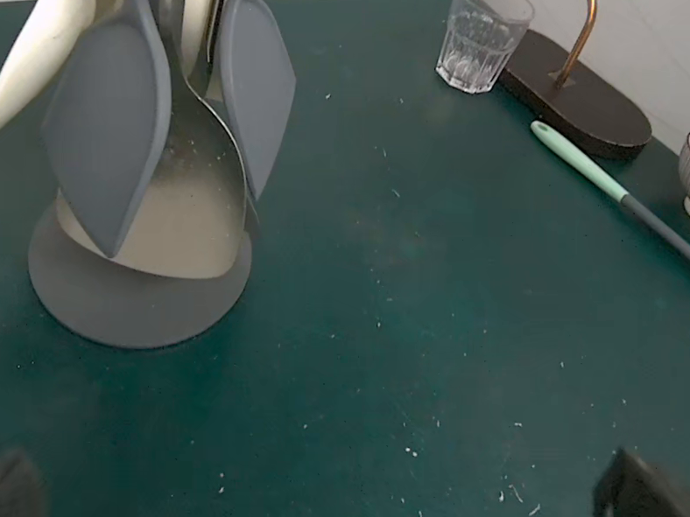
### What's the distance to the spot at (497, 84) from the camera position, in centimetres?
approx. 63.2 centimetres

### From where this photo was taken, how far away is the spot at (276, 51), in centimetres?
approx. 31.6 centimetres

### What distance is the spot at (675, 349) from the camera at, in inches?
approx. 17.9 inches

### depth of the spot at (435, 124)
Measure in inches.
approx. 21.9 inches

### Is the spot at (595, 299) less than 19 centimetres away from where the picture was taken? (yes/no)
no

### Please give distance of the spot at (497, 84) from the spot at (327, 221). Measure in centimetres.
approx. 30.3 centimetres

